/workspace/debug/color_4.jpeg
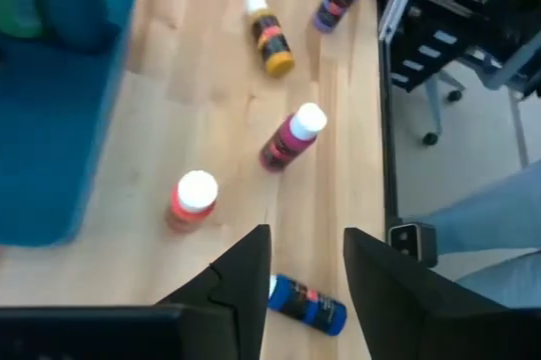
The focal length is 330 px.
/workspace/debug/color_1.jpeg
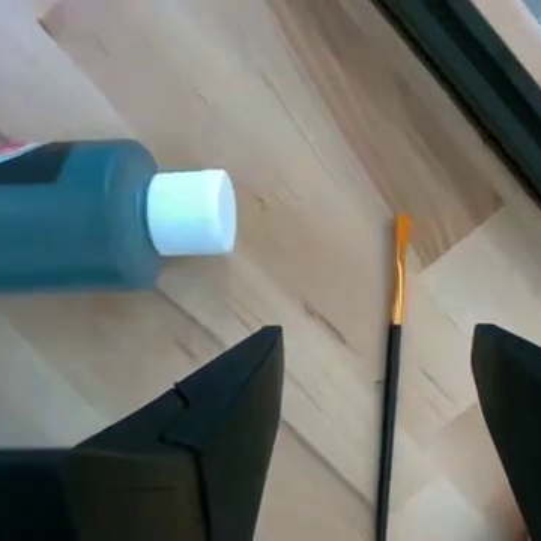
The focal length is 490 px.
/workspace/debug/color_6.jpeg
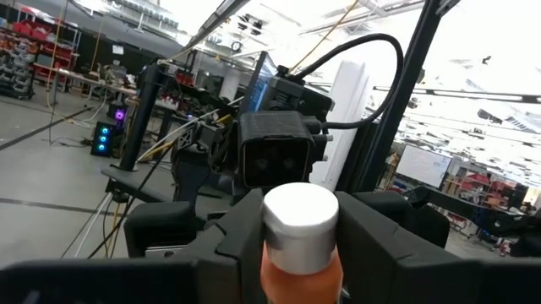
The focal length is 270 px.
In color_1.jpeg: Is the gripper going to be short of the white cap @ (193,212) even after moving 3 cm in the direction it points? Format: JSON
{"result": true}
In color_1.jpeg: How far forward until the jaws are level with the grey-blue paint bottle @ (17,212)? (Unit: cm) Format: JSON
{"result_cm": 4.3}
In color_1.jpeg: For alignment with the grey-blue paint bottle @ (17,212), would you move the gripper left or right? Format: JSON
{"result": "left"}
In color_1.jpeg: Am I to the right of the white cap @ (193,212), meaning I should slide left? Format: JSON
{"result": true}
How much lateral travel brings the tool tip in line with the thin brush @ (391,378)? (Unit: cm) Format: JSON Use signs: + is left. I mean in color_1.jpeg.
{"left_cm": -0.8}
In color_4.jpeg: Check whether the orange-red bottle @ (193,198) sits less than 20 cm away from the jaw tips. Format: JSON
{"result": true}
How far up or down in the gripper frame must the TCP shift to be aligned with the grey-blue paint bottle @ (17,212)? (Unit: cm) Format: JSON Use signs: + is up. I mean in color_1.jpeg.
{"up_cm": 2.0}
